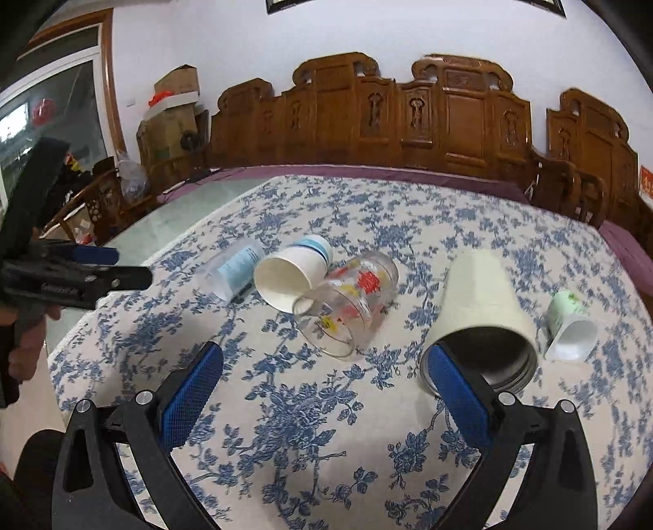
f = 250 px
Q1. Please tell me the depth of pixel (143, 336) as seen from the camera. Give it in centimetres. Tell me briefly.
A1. 26.0cm.

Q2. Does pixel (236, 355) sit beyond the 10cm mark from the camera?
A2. Yes.

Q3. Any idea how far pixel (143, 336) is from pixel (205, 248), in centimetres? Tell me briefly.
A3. The distance is about 21.3cm.

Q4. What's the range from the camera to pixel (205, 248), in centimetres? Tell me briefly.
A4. Estimated at 42.8cm.

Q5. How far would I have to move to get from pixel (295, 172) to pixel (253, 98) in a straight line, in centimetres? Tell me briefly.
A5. Roughly 75.7cm.

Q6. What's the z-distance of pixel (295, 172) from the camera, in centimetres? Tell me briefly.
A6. The depth is 123.4cm.

